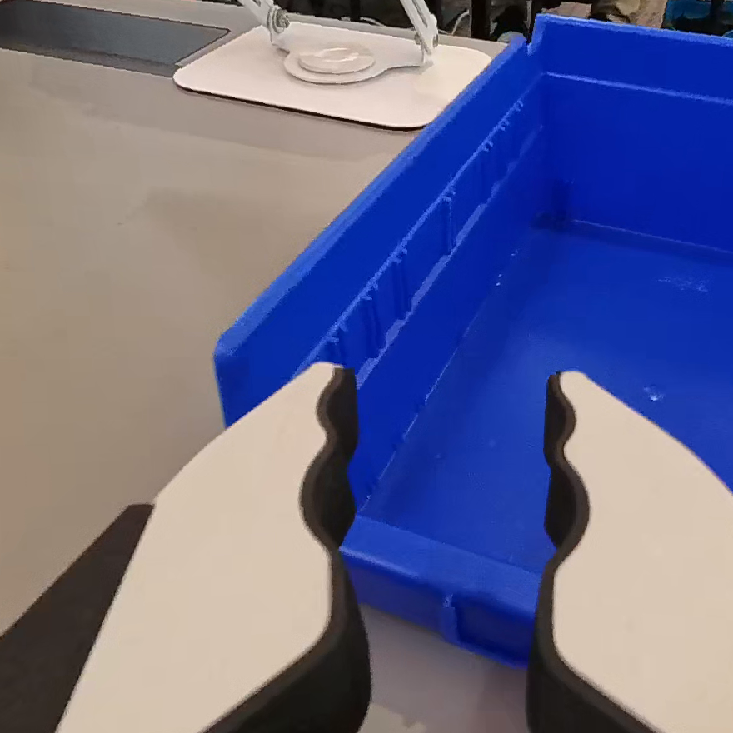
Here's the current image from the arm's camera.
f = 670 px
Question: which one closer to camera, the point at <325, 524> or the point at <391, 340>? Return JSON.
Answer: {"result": "point at <325, 524>"}

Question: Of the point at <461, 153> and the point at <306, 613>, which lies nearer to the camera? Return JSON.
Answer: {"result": "point at <306, 613>"}

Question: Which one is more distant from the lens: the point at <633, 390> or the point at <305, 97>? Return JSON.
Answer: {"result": "point at <305, 97>"}

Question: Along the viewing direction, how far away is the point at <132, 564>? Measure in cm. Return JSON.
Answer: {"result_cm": 8.4}

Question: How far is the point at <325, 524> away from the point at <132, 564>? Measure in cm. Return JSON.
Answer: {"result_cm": 2.6}

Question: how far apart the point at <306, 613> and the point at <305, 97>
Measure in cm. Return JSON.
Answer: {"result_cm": 52.2}

